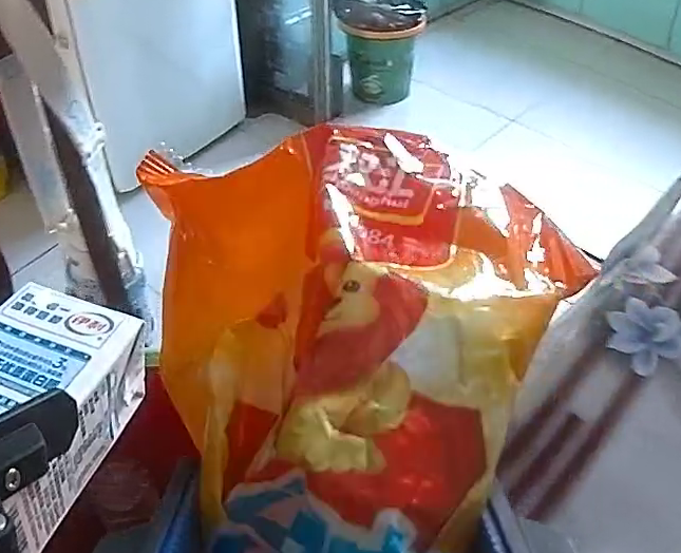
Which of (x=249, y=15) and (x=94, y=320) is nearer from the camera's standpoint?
(x=94, y=320)

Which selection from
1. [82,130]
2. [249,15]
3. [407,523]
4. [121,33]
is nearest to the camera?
[407,523]

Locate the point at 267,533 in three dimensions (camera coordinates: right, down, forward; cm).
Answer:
(-1.2, 4.2, 10.1)

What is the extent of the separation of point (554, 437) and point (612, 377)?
0.062 m

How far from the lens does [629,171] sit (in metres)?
1.779

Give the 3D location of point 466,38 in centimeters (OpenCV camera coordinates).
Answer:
(48.7, -92.9, 238.1)

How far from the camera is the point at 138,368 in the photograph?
0.711 feet

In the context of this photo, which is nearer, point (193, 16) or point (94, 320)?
point (94, 320)

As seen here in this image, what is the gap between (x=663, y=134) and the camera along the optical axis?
75.92 inches

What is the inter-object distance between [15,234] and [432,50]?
157.5cm

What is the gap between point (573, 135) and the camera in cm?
190.4

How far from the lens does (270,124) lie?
192.6 centimetres

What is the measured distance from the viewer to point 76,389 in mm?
181

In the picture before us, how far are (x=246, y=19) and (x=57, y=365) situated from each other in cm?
185.8

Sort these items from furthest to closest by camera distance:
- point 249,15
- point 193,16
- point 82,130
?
point 249,15, point 193,16, point 82,130

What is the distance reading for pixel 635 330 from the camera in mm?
400

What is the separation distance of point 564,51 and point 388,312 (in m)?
2.544

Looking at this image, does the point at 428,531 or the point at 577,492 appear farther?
the point at 577,492

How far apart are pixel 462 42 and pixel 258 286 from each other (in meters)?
2.449

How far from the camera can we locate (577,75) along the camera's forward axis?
2.189 meters

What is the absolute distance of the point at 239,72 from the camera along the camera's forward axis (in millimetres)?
1810

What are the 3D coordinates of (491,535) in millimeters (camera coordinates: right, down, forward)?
(23, 39, 92)

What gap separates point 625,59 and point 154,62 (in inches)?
71.11
